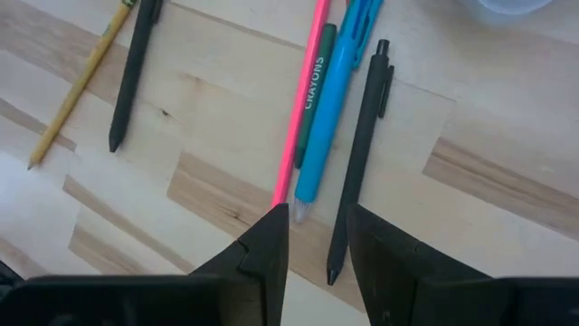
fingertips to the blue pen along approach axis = 0.07 m
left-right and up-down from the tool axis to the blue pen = right by 0.01 m, then up by 0.03 m
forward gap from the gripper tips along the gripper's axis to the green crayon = 0.08 m
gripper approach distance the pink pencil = 0.09 m
